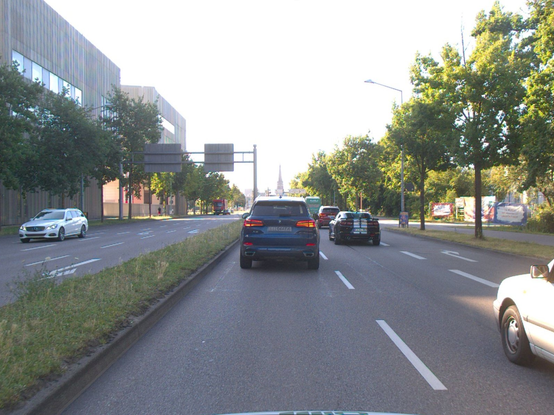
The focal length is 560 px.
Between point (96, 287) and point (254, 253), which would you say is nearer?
point (96, 287)

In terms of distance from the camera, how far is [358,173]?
61.6 metres

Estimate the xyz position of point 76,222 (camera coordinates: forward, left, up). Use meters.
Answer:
(28.76, 10.18, -0.73)

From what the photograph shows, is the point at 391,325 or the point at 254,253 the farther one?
the point at 254,253

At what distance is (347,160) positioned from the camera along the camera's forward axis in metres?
63.1

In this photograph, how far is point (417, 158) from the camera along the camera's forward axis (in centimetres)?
3668

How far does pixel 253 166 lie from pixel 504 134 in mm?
40495

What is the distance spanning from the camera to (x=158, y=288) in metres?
8.85

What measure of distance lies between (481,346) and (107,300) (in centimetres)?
465

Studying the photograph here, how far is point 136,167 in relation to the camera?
65.3 metres

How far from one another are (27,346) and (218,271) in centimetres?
811

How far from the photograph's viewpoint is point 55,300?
727 cm

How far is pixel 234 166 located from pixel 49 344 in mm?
57241

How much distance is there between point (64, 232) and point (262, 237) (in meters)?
17.5

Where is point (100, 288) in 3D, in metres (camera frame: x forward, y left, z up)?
(8.21, 2.56, -1.12)

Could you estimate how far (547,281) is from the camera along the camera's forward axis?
581 centimetres

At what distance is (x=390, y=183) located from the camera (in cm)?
7860

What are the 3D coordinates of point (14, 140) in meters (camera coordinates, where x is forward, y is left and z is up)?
(35.79, 16.57, 4.04)

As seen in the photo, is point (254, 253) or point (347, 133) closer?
point (254, 253)

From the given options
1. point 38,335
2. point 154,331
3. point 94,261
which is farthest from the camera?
point 94,261

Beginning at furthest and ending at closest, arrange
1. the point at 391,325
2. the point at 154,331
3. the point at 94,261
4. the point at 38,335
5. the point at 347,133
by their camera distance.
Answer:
the point at 347,133 → the point at 94,261 → the point at 391,325 → the point at 154,331 → the point at 38,335

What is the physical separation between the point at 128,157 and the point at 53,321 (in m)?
50.1

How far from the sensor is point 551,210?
3611 cm
